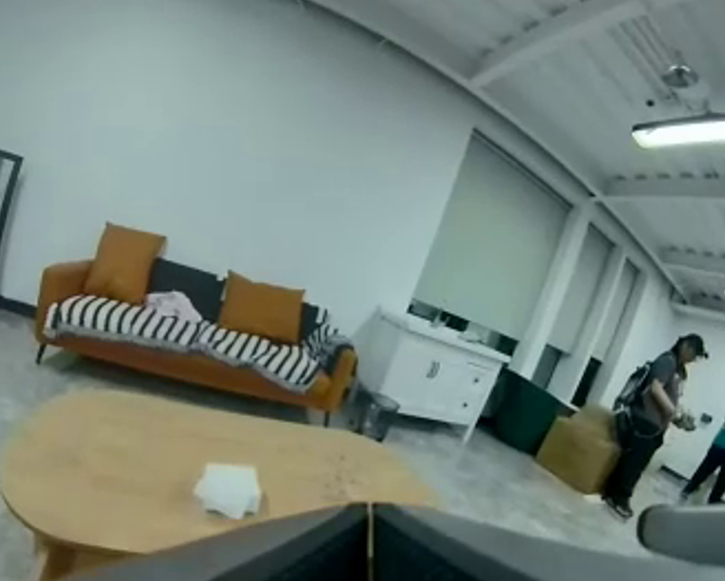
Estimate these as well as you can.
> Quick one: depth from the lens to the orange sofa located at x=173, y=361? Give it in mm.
1501 mm
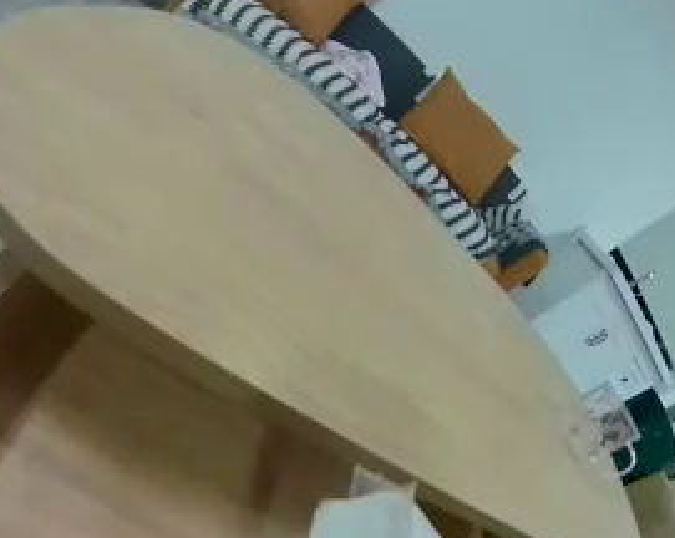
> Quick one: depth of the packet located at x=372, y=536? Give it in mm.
103 mm
